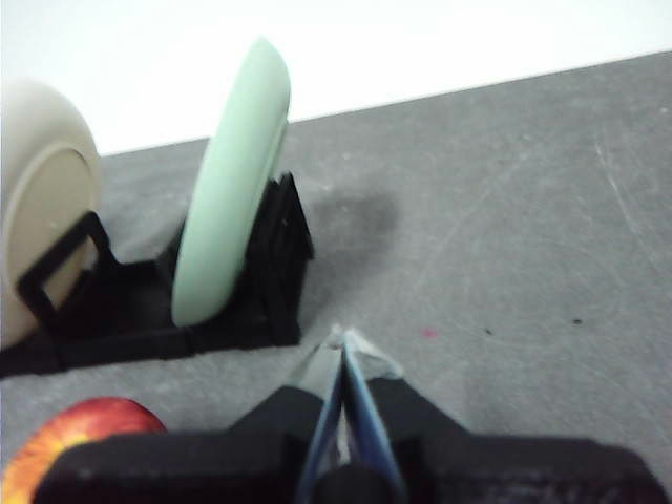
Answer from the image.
The gripper's remaining advance to be level with the apple at x=95, y=419 is six centimetres.
To bring the jaws onto the apple at x=95, y=419 vertically in the wrist view, the gripper should travel eight centimetres down.
Compared with the fingertips, the apple at x=95, y=419 sits off to the side by eleven centimetres to the left.
